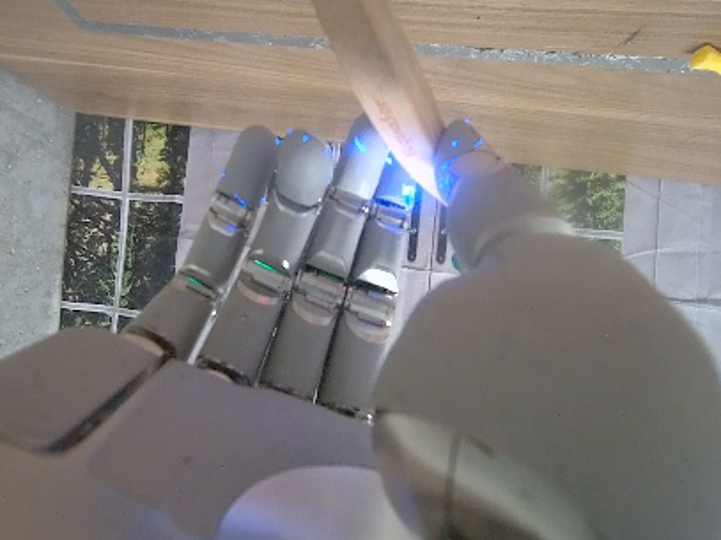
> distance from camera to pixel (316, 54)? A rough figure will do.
43 centimeters
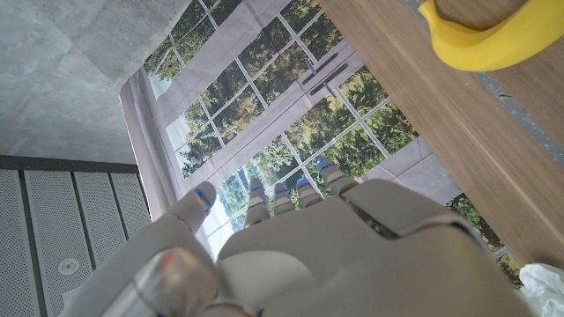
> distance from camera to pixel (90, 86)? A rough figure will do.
93 centimeters
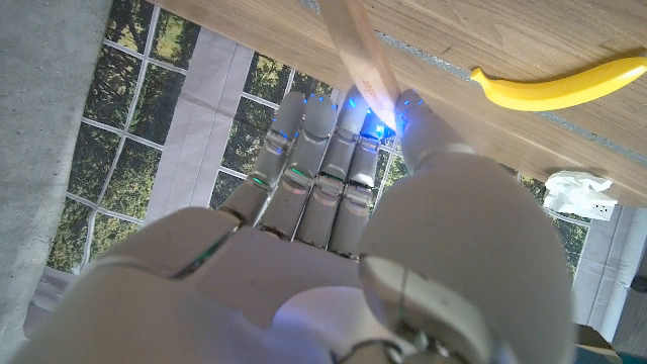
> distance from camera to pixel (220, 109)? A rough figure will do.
61 centimeters
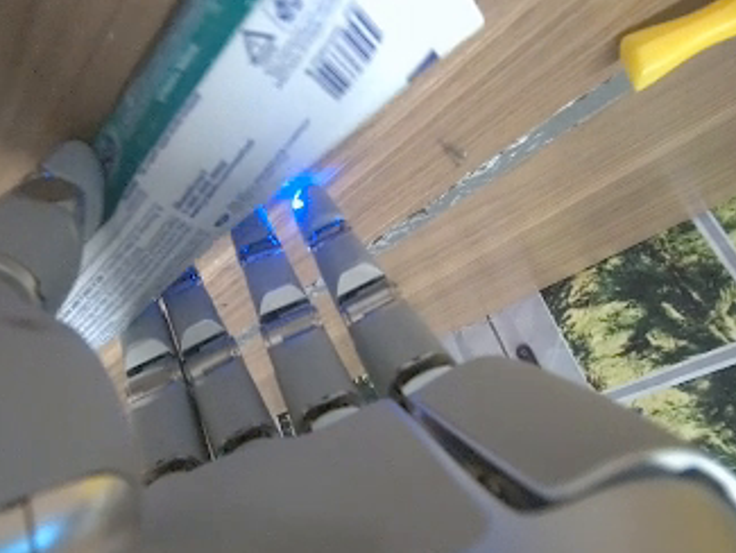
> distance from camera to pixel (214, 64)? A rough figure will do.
10 centimeters
